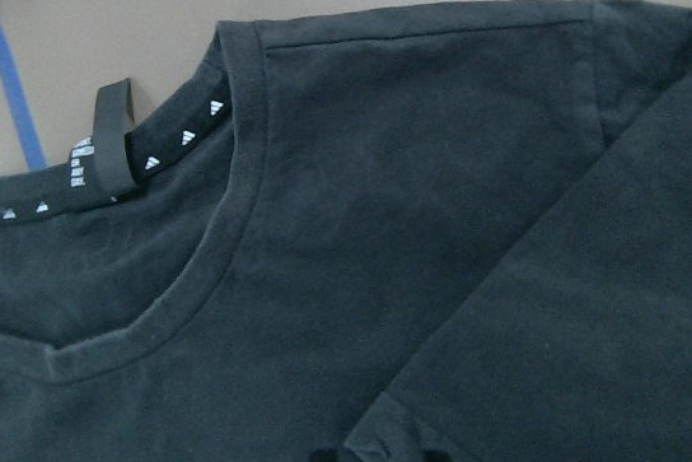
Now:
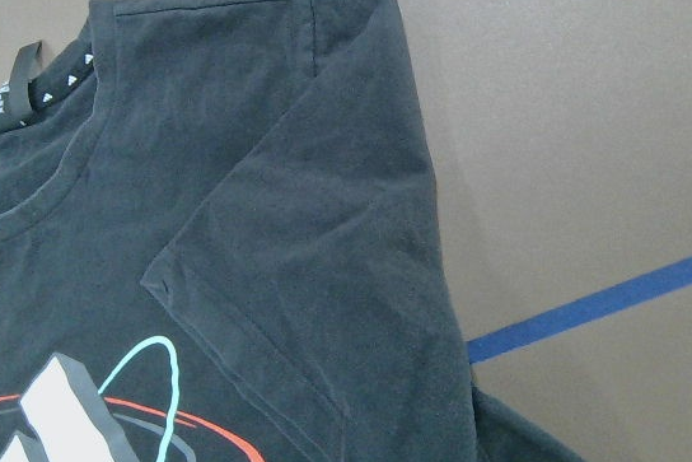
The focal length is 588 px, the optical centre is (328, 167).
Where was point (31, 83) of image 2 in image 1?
[127, 142]
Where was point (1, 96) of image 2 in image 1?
[80, 160]
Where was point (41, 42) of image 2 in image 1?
[129, 81]
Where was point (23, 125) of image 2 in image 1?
[114, 201]
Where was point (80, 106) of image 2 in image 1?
[206, 176]
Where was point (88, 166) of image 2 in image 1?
[233, 265]
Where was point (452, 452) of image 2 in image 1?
out of view
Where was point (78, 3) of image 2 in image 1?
[180, 24]
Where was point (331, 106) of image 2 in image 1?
[640, 185]
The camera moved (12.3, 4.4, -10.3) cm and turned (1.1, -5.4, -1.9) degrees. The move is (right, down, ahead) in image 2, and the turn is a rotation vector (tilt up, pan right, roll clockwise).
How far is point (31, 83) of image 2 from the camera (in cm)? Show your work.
Match in image 1: (127, 142)
Lens distortion: small
Corrected for the turn = (127, 142) rotated by (-1.1, 5.4, 1.9) degrees = (188, 148)
Parallax in x = 188 - 31 = 157 px
Pixels from centre = 188 - 328 = -140 px
Depth = (focal length * move right - pixels from centre * move ahead) / parallax = (588 * 12.3 - (-140) * (-10.3)) / 157 = (7232.4 - 1442) / 157 = 5790.4 / 157 = 36.9 cm
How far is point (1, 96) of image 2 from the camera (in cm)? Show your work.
Match in image 1: (80, 160)
Lens distortion: small
Corrected for the turn = (80, 160) rotated by (-1.1, 5.4, 1.9) degrees = (143, 164)
Parallax in x = 143 - 1 = 142 px
Pixels from centre = 143 - 328 = -185 px
Depth = (focal length * move right - pixels from centre * move ahead) / parallax = (588 * 12.3 - (-185) * (-10.3)) / 142 = (7232.4 - 1905.5) / 142 = 5326.9 / 142 = 37.5 cm
